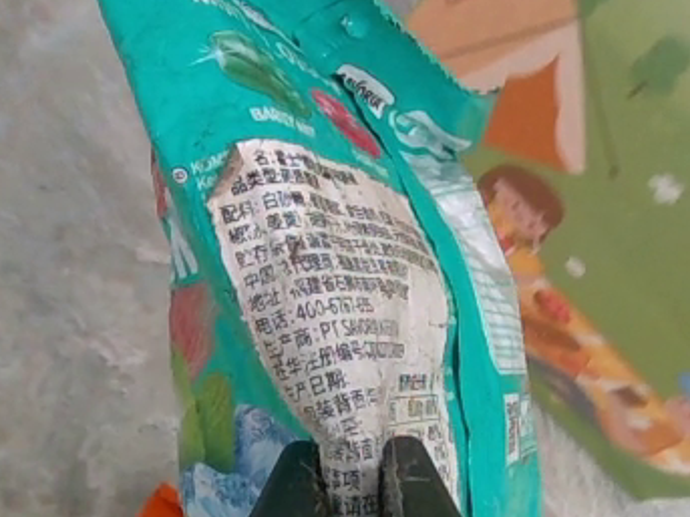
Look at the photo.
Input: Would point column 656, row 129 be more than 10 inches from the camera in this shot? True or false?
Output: false
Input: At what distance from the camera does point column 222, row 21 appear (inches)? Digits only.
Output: 3.8
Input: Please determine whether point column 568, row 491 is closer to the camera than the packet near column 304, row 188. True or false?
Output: false
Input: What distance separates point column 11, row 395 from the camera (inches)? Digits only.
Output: 10.7
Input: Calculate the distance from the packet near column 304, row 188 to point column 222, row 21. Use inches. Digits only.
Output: 1.0
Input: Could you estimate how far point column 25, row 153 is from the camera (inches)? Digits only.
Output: 12.1
